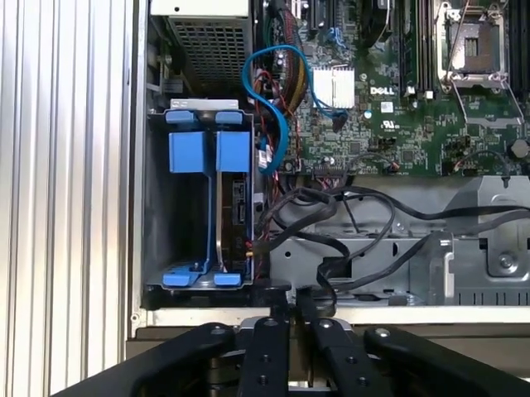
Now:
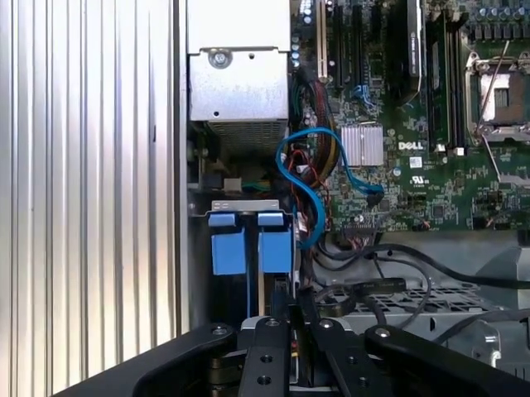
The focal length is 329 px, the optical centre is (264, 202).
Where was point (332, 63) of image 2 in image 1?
[306, 5]
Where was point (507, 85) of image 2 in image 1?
[477, 35]
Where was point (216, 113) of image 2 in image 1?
[177, 9]
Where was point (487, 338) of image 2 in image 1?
[442, 242]
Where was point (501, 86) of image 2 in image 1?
[471, 36]
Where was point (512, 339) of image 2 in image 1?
[471, 264]
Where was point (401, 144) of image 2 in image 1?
[373, 89]
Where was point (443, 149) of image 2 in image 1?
[413, 91]
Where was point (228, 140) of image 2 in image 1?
[194, 56]
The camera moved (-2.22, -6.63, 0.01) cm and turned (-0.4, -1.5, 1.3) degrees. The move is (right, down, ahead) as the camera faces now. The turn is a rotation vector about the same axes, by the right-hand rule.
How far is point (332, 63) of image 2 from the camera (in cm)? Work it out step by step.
Same point in image 1: (306, 5)
Lens distortion: small
With the camera's turn undone = (306, 5) rotated by (0.4, 1.5, -1.3) degrees = (310, 0)
Disparity in y = 0 - 63 = -63 px
Pixels from centre = 0 - 202 = -202 px
Depth = (focal length * move down - pixels from centre * move ahead) / disparity = (329 * (-6.63) - (-202) * 0.01) / (-63) = (-2181.27 - (-2.02)) / (-63) = -2179.25 / (-63) = 34.6 cm
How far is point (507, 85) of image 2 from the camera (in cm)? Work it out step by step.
Same point in image 1: (477, 35)
Lens distortion: small
With the camera's turn undone = (477, 35) rotated by (0.4, 1.5, -1.3) degrees = (486, 24)
Disparity in y = 24 - 85 = -61 px
Pixels from centre = 24 - 202 = -178 px
Depth = (focal length * move down - pixels from centre * move ahead) / disparity = (329 * (-6.63) - (-178) * 0.01) / (-61) = (-2181.27 - (-1.78)) / (-61) = -2179.49 / (-61) = 35.7 cm
